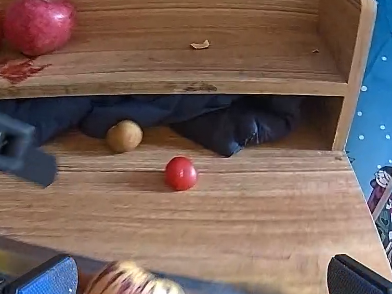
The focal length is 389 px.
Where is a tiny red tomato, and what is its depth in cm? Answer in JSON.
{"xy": [181, 173], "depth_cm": 28.9}
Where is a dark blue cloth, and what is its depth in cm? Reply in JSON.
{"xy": [224, 117], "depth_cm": 32.2}
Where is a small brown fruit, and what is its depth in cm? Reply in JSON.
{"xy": [123, 136], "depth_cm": 31.6}
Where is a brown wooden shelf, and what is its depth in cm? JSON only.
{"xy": [197, 65], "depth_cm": 30.5}
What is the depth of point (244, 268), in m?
0.238
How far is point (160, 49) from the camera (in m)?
0.328
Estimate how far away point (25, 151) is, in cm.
13.9
